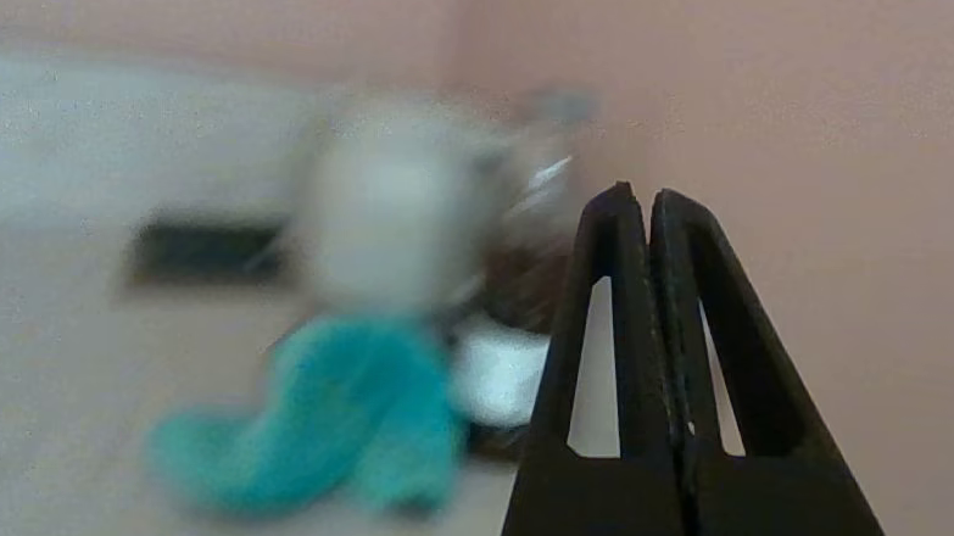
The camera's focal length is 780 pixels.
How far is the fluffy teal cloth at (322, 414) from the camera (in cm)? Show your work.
Actual size ≈ 15.7 cm
Edge pixels: (163, 421), (449, 409)
Apparent size = √((449 − 163)² + (421 − 409)²) = 286 px
Distance from the camera = focal length × actual size / apparent size = 780 × 15.7 / 286 = 42.8 cm
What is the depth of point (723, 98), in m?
0.43
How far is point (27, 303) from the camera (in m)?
0.56
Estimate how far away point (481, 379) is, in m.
0.46
